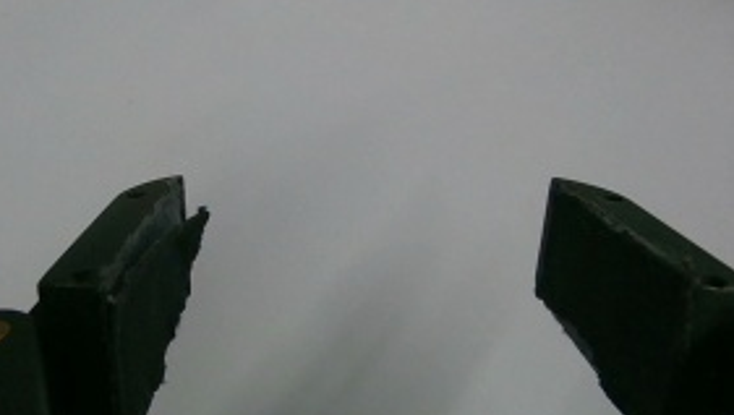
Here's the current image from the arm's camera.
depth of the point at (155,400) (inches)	6
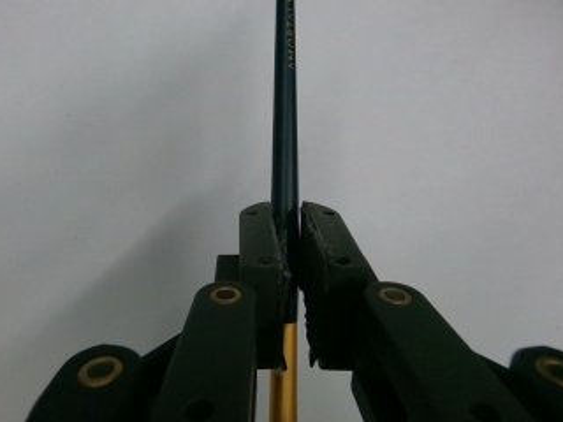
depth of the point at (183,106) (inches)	6
